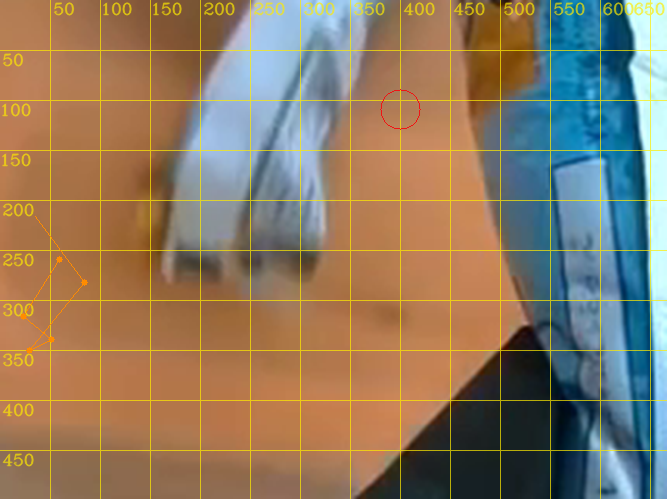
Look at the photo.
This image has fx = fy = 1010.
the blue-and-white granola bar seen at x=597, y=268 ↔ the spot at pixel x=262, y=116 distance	0.136 m.
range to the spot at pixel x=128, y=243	0.230 m.
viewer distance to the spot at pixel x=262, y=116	0.209 m.
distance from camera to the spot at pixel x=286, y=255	0.228 m.
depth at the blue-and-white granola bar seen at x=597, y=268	0.081 m.
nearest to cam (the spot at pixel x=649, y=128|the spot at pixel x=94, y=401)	The spot at pixel x=649, y=128.
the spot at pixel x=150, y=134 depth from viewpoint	0.231 m.
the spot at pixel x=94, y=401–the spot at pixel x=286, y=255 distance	0.050 m.
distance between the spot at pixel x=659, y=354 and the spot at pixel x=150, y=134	0.169 m.
